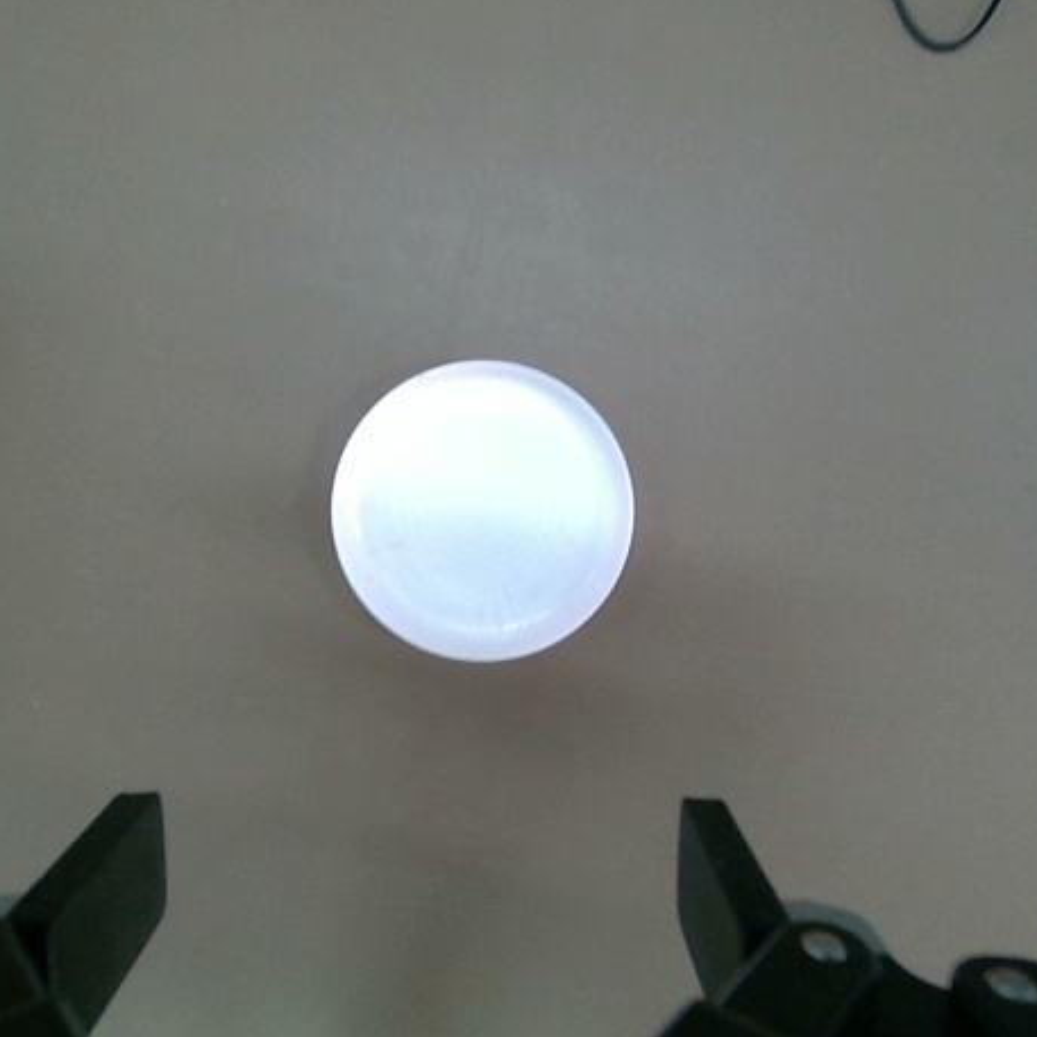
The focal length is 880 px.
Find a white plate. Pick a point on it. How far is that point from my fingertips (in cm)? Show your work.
Where the fingertips would meet: at (431, 820), depth ≈ 16.4 cm
White plate: at (479, 491), depth ≈ 54.9 cm
Forward = object depth - fingertip depth = 54.9 - 16.4 = 38.5 cm
Right of the fingertips ≈ 0.5 cm
Down from the fingertips ≈ -6.6 cm
Straight-line distance = √(forward² + right² + down²) = √(38.5² + 0.5² + (-6.6)²) = 39.1 cm
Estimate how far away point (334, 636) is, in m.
0.571
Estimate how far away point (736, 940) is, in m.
0.115
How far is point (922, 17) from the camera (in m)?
0.505
